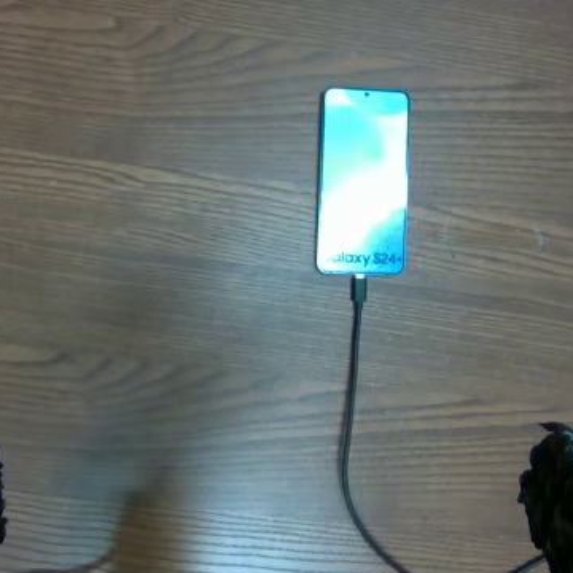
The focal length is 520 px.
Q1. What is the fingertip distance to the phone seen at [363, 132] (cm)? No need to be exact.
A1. Distance is 39 centimeters.

